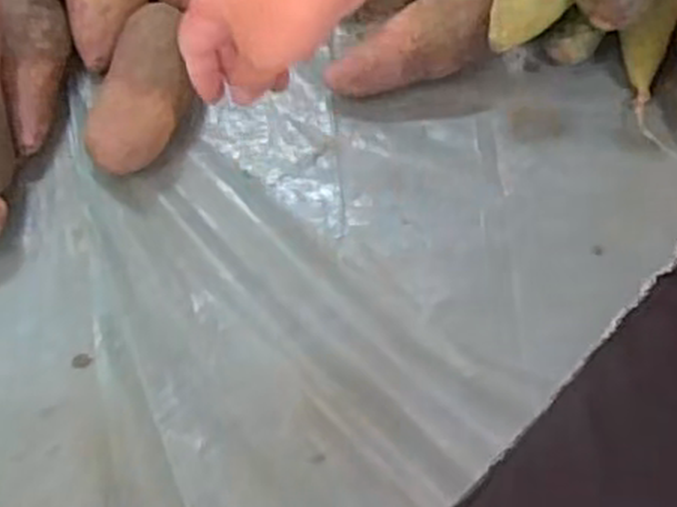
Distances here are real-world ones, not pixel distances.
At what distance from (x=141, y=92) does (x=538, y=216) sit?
12.65 inches

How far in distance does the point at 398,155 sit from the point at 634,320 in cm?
41.0

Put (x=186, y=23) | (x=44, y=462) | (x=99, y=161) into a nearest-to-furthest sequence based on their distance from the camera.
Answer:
(x=186, y=23) → (x=44, y=462) → (x=99, y=161)

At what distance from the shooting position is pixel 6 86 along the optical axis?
0.726m

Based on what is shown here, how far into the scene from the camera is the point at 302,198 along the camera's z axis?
0.735 meters

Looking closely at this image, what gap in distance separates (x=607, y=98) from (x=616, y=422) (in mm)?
494

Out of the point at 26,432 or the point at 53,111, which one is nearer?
the point at 26,432

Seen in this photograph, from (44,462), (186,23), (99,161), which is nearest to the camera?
(186,23)

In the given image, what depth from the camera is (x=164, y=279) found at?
2.307 ft

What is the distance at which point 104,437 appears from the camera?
64.9cm

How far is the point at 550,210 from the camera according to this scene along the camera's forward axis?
716 mm

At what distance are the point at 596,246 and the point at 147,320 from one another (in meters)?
0.344

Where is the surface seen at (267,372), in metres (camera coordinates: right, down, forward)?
(-0.051, 0.086, 0.670)

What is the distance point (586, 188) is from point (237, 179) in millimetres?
276

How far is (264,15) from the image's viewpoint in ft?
1.447

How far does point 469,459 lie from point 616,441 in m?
0.335

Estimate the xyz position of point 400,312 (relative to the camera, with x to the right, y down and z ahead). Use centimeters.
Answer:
(4.6, 4.4, 69.0)

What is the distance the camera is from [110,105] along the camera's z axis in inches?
27.75

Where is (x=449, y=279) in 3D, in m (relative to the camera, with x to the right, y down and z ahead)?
(0.084, 0.020, 0.700)

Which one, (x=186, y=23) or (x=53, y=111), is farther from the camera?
(x=53, y=111)

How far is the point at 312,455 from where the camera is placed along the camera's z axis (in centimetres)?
64.9

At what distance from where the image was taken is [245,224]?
72.6 centimetres
